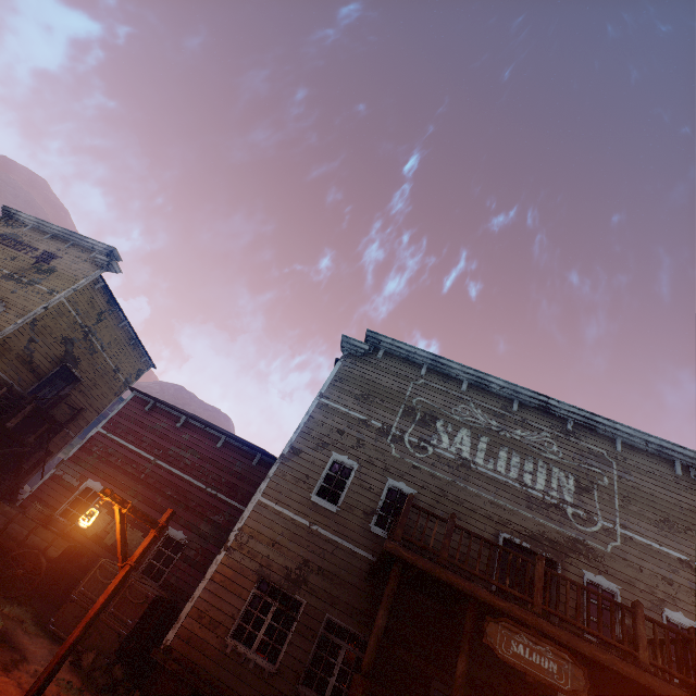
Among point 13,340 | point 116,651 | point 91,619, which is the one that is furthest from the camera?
point 13,340

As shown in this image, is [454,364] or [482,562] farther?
[454,364]

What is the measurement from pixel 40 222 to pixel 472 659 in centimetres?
2872

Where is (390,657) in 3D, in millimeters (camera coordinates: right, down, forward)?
(1054, 7592, 8539)

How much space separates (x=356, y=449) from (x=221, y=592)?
5.43m

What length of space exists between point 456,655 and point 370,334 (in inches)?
416

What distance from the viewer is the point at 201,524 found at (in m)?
12.8

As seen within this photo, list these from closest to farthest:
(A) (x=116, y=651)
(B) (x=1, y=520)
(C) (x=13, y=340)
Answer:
(A) (x=116, y=651) < (B) (x=1, y=520) < (C) (x=13, y=340)

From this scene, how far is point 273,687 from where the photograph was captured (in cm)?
808

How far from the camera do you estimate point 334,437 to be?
480 inches

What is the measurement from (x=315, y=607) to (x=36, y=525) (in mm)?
8727

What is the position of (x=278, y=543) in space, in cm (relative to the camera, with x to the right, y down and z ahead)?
(-198, 560, 998)

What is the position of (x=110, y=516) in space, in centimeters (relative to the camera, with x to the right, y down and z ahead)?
(-873, 617, 1279)

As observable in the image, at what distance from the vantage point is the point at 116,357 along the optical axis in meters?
21.5

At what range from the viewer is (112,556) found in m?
12.0

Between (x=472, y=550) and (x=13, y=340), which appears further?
(x=13, y=340)

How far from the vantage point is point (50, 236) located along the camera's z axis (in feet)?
66.4

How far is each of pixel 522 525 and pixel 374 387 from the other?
654 centimetres

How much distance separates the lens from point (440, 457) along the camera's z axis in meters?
12.0

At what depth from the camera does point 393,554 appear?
7.11 m

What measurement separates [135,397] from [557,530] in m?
17.4

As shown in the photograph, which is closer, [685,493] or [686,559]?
[686,559]

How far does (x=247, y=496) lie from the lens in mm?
13516
